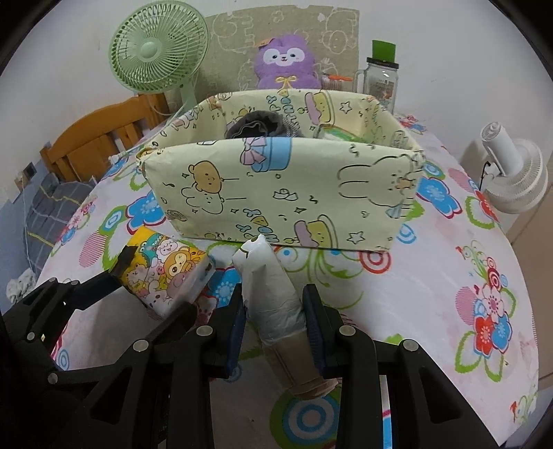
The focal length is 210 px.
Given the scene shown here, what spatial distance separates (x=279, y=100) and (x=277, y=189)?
0.491 ft

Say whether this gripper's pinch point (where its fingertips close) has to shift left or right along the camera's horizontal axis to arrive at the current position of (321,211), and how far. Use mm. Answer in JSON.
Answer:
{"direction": "right", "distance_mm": 30}

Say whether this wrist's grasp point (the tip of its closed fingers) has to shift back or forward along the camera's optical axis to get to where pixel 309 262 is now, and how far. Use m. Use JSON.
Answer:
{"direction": "forward", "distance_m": 0.043}

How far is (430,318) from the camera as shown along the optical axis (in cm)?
12.7

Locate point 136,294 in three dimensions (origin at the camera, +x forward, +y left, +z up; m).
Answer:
(0.115, 0.091, -0.038)

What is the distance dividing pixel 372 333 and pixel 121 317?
211 millimetres

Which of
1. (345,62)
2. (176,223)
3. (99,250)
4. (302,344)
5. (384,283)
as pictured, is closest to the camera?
(302,344)

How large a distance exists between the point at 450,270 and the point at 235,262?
0.192m

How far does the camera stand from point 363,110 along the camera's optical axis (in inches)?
7.82

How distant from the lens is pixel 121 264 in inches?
5.03

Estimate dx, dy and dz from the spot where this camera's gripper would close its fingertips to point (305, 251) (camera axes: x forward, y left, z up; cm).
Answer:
(4.9, -2.5, 2.3)

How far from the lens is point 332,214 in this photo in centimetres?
14.0

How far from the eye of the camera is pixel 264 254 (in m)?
0.119

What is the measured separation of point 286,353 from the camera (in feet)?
0.308

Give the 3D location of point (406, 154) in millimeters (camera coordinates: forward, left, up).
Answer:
(96, -74, 46)

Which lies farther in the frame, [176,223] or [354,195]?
[176,223]

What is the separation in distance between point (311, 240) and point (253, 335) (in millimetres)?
83

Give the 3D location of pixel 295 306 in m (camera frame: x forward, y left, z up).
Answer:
(0.106, -0.011, -0.036)

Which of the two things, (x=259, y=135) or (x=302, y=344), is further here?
(x=259, y=135)

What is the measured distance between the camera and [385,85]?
0.315m

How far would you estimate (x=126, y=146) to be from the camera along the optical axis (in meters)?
0.595

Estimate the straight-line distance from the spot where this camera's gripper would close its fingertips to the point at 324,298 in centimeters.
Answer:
4.3

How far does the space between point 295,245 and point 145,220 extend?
18.1cm

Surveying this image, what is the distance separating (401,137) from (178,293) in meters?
0.179

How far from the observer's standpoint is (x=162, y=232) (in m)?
0.209

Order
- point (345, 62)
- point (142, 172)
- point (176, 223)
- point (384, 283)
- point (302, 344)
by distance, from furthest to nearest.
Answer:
point (345, 62) → point (176, 223) → point (384, 283) → point (142, 172) → point (302, 344)

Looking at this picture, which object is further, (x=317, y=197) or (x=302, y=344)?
(x=317, y=197)
